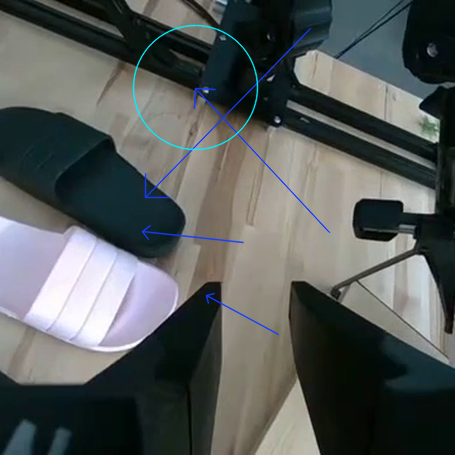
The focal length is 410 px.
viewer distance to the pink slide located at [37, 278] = 376 mm.
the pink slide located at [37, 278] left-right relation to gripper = Left.
